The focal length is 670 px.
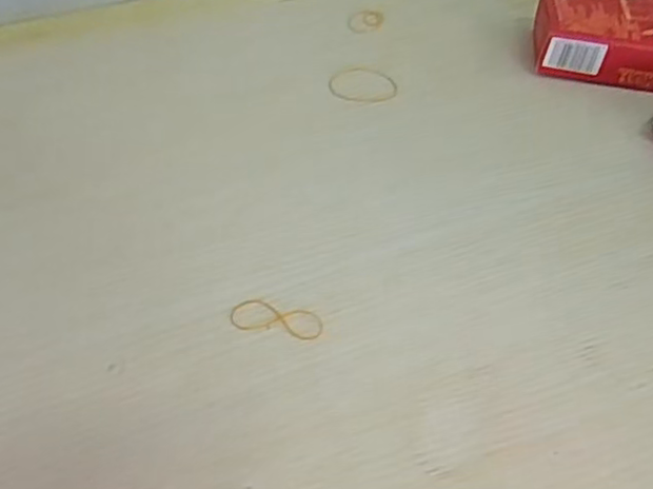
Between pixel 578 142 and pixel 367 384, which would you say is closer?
pixel 367 384

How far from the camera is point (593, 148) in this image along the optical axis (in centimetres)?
49.4

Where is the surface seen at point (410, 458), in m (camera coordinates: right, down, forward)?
(0.045, 0.116, 0.361)

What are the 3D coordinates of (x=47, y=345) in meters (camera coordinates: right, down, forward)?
(-0.167, 0.060, 0.401)

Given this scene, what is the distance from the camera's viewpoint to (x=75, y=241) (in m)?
0.45

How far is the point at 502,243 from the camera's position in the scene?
448 millimetres

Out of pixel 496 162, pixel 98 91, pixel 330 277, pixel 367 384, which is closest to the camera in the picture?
pixel 367 384

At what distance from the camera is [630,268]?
441 mm

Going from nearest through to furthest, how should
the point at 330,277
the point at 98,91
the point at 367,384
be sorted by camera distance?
the point at 367,384 → the point at 330,277 → the point at 98,91

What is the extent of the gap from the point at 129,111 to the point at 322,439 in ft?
1.00

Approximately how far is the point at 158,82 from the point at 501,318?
0.33 m

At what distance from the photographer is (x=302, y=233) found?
1.504ft

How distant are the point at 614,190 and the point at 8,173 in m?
0.43

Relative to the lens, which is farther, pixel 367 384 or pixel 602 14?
pixel 602 14

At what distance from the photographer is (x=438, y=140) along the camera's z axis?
50.2 centimetres

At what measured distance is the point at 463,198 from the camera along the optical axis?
46.9 cm

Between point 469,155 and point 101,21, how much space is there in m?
0.35

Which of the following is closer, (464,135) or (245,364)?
(245,364)

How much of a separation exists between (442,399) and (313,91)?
0.28 meters

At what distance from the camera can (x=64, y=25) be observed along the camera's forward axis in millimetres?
586

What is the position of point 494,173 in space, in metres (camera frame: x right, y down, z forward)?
(0.120, -0.051, 0.478)

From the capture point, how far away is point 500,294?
42.5 centimetres
